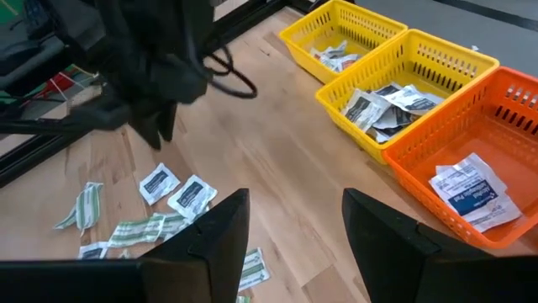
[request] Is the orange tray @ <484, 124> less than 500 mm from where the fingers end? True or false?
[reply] true
